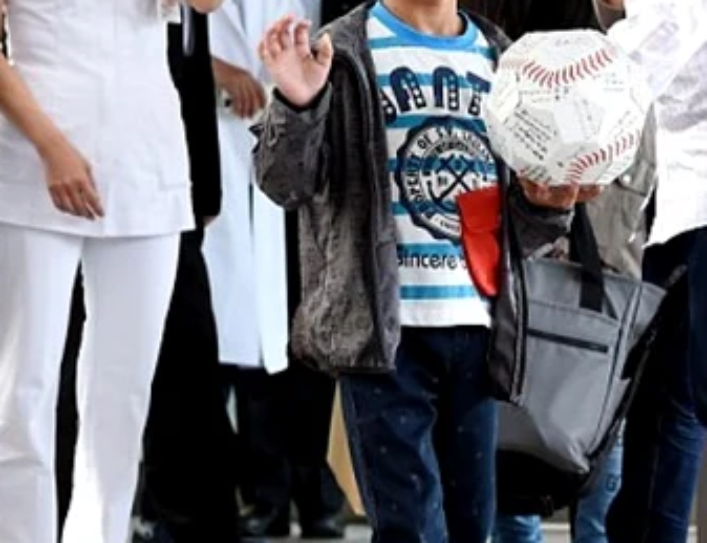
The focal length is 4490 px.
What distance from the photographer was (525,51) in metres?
6.66

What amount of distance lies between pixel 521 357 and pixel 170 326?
3112mm

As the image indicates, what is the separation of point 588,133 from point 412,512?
2.10ft

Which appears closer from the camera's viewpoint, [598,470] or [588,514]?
[598,470]

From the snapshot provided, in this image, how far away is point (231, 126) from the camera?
11.4 meters

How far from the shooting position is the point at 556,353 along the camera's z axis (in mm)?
6941

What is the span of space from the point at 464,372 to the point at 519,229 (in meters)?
0.24

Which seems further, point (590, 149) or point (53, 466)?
point (53, 466)

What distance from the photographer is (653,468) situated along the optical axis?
9116mm

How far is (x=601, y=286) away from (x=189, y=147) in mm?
2918

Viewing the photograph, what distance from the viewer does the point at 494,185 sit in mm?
6945

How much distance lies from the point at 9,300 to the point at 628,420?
1313 mm

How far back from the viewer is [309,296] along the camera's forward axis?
273 inches

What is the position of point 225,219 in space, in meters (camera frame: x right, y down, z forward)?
(-0.32, -0.13, 11.21)

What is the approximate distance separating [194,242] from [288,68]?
11.9ft

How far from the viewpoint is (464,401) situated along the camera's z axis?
694 centimetres

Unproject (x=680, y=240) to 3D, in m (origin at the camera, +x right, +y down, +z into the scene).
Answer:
(0.62, -0.06, 8.51)

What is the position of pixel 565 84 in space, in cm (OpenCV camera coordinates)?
(31, -27, 657)

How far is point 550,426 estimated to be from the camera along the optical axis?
697cm

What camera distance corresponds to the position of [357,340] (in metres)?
6.73
